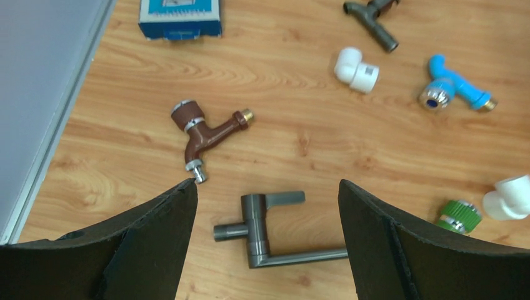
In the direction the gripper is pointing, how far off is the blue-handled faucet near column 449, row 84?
Roughly 22.5cm.
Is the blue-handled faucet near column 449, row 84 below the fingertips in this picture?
No.
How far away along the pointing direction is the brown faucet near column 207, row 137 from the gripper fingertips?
Roughly 15.0cm.
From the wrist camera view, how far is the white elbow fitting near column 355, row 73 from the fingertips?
Roughly 27.8cm.
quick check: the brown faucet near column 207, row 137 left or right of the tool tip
Left.
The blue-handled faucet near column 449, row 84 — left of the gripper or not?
No.
